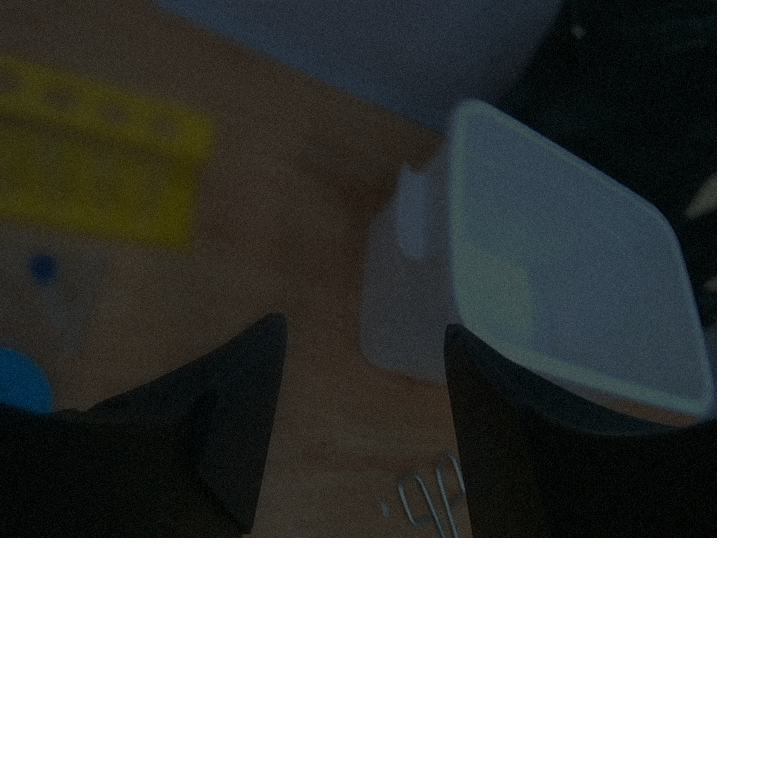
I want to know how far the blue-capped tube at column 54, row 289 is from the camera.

0.326 meters

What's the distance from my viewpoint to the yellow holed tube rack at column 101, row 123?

0.296 meters

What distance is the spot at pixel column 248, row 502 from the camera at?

0.107 meters

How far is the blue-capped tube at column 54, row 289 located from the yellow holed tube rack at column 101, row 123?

0.130 meters

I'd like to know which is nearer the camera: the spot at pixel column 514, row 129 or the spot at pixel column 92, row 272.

the spot at pixel column 92, row 272

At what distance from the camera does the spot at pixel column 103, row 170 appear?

0.294 meters

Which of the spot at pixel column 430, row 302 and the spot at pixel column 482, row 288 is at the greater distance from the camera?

the spot at pixel column 482, row 288

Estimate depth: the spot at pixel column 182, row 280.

0.379 meters

